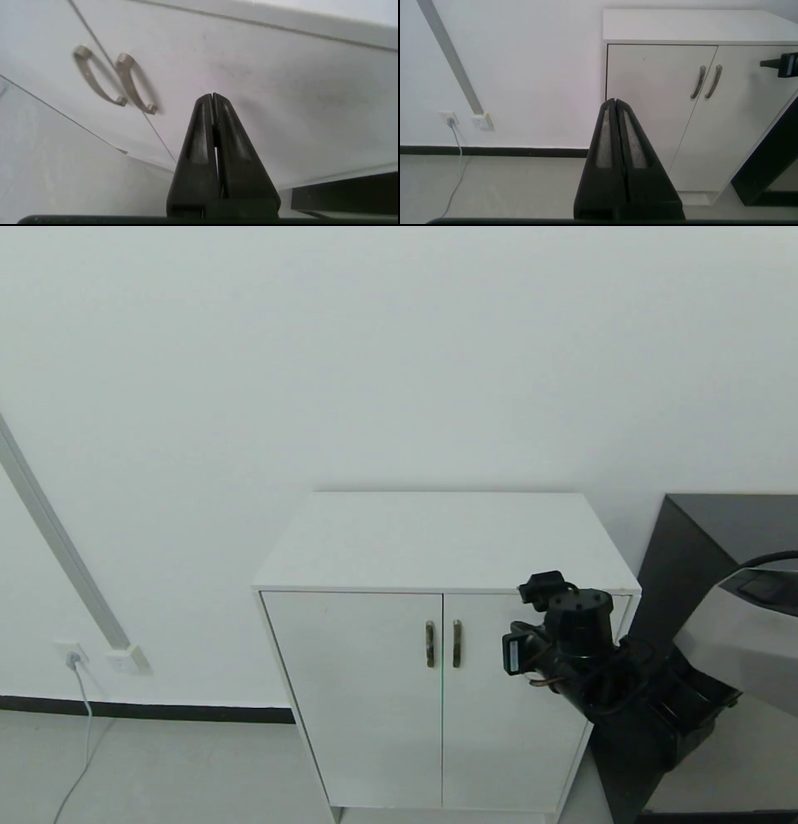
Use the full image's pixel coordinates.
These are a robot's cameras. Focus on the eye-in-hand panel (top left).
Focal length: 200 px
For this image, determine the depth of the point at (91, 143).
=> 82.1 cm
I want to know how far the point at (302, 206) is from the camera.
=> 71.5 cm
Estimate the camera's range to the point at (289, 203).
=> 80.3 cm
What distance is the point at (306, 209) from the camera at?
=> 67.5 cm
